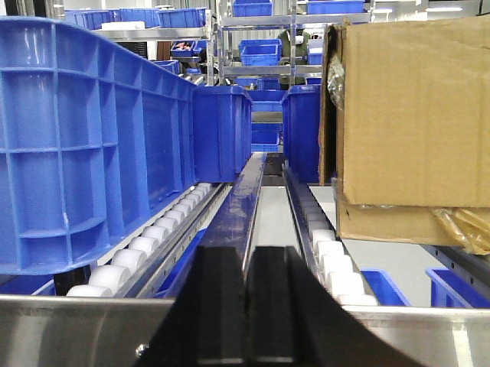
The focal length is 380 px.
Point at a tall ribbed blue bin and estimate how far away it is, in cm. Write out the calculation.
Position in the image: (83, 144)
Opposite edges: (97, 258), (98, 35)
Apparent span = sqrt((98 - 97)^2 + (258 - 35)^2) = 223 px
Actual span: about 15.9 cm
Depth = focal length * actual span / apparent span = 380 * 15.9 / 223 = 27.1 cm
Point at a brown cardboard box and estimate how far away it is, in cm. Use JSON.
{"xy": [417, 121], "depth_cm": 31.4}
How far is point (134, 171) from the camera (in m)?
0.350
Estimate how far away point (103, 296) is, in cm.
25.0
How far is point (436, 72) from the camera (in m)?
0.308
